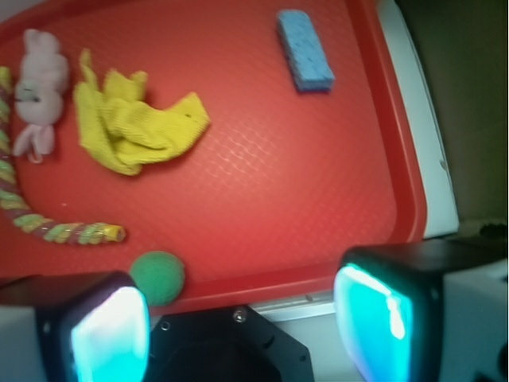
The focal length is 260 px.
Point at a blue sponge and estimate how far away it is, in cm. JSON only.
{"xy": [312, 72], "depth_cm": 21.5}
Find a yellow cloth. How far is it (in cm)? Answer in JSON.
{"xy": [126, 134], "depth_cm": 19.8}
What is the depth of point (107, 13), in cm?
23.4
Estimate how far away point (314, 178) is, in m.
0.227
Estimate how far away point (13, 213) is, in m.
0.212
